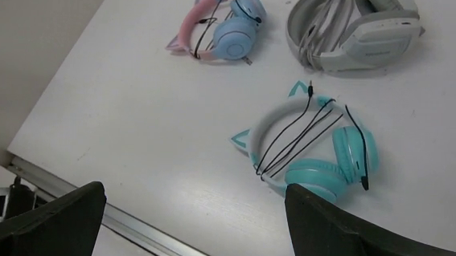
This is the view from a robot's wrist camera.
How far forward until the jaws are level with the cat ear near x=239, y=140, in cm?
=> 30
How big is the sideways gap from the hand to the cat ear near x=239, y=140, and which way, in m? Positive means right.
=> 0.06
